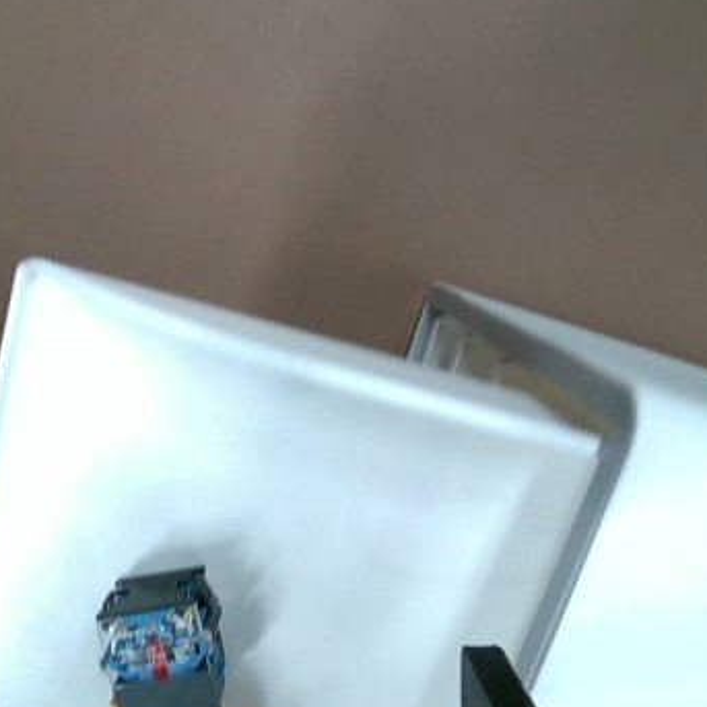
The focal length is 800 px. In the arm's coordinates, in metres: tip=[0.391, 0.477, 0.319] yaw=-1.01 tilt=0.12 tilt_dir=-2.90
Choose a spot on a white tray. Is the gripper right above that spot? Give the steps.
White tray: pixel (378, 506)
Going straight down, the gripper lands at: (255, 478)
Gap right in the picture ≈ 0.040 m
Gap up in the picture ≈ -0.008 m
Picture right, in the arm's axes = (cos(yaw), sin(yaw)) = (cos(-1.01), sin(-1.01)) = (0.532, -0.847)
Picture up, in the arm's axes = (-sin(yaw), cos(yaw)) = (0.847, 0.532)
Move = gap right × picture right + gap up × picture up = 0.040 × (0.532, -0.847) + (-0.008) × (0.847, 0.532) = (0.015, -0.038) m
Target = tip + move = (0.391, 0.477) + (0.015, -0.038) = (0.406, 0.439) m
Distance to move = √(0.015² + (-0.038)²) = 0.041 m
Lined up (within 0.02 m)? 0.041 ≥ 0.02, so no
